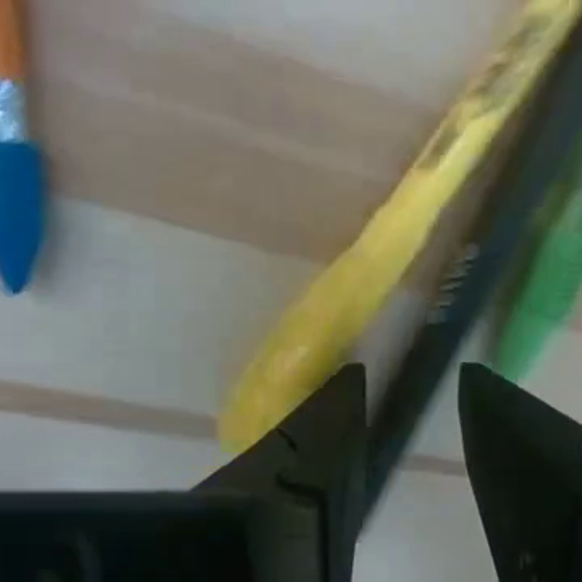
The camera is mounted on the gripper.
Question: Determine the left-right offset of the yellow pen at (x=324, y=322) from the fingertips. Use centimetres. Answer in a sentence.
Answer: In the left-right direction, the yellow pen at (x=324, y=322) is displaced from the claw by 1.8 centimetres to the left.

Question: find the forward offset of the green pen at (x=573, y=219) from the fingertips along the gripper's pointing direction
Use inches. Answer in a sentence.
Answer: Along where the gripper points, the separation between its tips and the green pen at (x=573, y=219) is 0.6 inches.

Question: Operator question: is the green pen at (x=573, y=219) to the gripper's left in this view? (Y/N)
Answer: N

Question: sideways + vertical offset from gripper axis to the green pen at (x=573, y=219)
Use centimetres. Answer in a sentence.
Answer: It's 3.4 centimetres to the right and 3.1 centimetres up in the gripper's frame.

